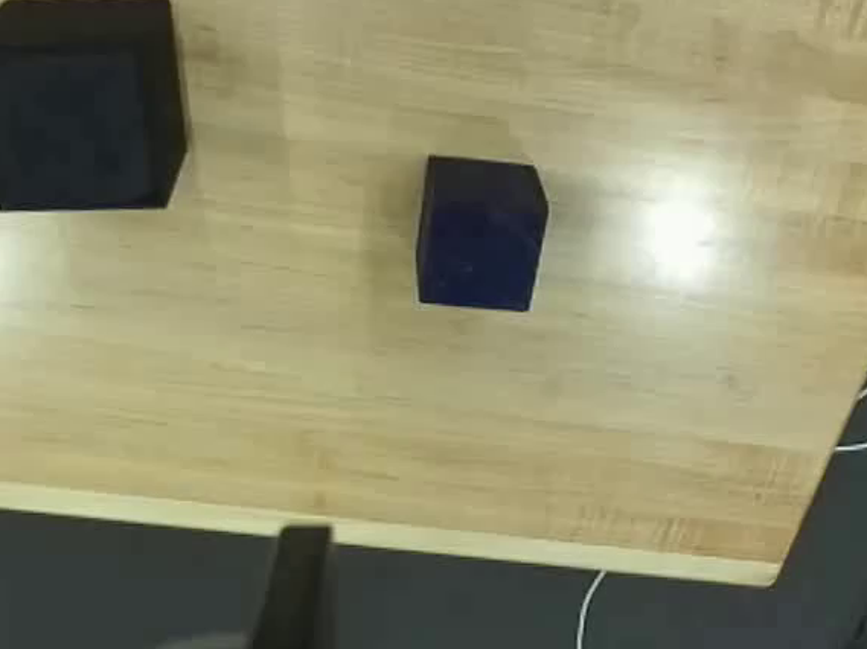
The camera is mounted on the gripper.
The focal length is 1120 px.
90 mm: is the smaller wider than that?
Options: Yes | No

No

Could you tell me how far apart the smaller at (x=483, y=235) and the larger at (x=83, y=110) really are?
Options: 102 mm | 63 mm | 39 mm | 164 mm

164 mm

